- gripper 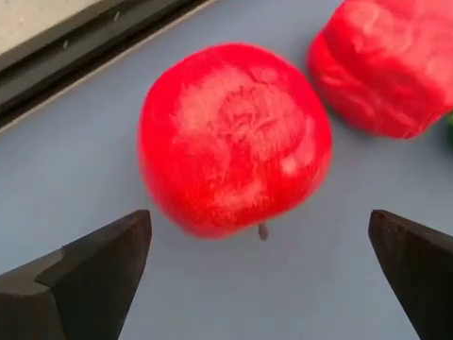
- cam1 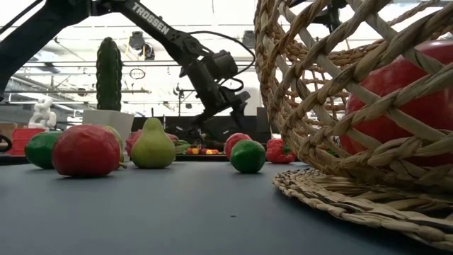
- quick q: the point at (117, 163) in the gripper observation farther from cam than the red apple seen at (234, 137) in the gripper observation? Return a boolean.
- true
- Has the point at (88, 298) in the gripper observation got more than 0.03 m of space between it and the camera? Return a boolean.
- true
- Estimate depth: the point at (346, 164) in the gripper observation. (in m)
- 0.189 m or so.
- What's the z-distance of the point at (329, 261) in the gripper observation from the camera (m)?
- Close to 0.178 m.
